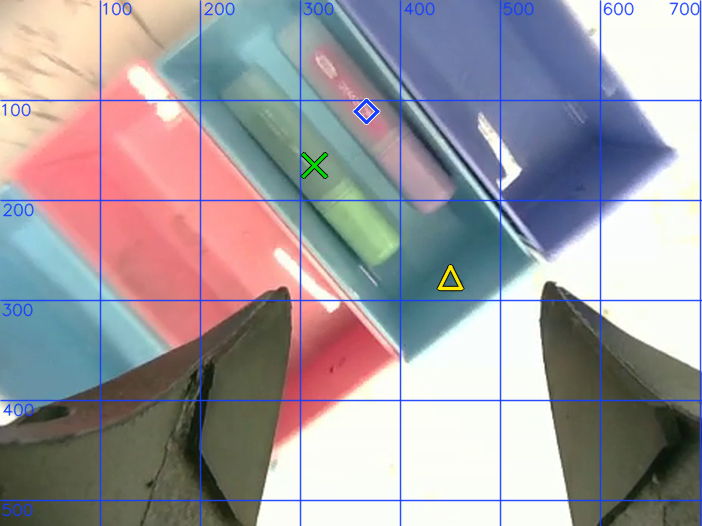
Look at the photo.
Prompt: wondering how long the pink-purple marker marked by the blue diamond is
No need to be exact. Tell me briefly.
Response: It's 12 centimeters long.

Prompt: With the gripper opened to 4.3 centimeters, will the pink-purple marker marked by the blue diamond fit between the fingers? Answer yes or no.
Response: Yes

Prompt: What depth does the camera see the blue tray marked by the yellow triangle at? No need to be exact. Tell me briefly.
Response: Its depth is about 31 centimeters.

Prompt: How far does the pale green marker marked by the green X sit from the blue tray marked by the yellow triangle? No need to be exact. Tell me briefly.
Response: Just about 9 centimeters.

